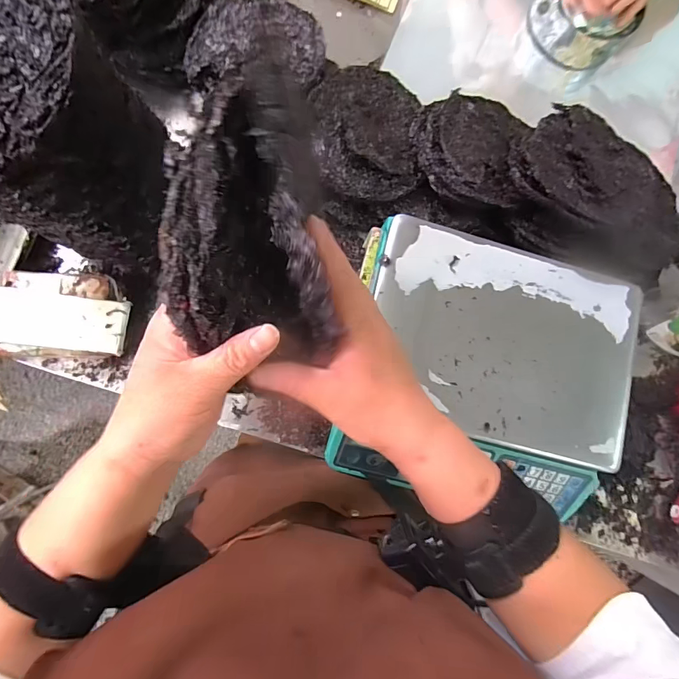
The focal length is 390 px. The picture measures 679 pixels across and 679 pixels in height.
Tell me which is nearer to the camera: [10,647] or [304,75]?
[10,647]

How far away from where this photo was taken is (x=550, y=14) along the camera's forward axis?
27.96 inches

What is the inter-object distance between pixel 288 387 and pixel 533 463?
0.39 metres

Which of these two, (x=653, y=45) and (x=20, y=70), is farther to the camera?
(x=653, y=45)

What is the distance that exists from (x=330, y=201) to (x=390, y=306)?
0.900 ft

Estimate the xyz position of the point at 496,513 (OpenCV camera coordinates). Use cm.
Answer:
(9.8, 10.8, 24.3)

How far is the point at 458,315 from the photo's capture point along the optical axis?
18.04 inches

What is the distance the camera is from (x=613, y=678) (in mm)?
223

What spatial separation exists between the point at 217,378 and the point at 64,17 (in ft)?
1.12

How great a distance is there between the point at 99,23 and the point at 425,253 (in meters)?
0.56

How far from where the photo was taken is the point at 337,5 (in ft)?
2.35

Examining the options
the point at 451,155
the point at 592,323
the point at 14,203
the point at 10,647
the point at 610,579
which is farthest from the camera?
the point at 451,155

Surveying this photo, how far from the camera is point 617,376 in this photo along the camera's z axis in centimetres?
48.5

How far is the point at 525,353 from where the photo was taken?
18.37 inches

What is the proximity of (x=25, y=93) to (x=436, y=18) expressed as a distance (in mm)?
756

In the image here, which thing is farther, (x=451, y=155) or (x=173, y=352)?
(x=451, y=155)

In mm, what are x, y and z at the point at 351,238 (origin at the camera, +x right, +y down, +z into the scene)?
(21, -170, 657)

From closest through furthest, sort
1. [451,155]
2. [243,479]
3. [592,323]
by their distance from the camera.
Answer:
[243,479] → [592,323] → [451,155]

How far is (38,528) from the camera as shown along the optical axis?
20.8 centimetres

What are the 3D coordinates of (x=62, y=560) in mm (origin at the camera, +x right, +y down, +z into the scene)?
(-142, 114, 202)

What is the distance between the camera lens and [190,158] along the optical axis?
0.17 m

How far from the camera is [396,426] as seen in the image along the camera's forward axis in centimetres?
23.8

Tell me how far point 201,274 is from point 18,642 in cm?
20.7
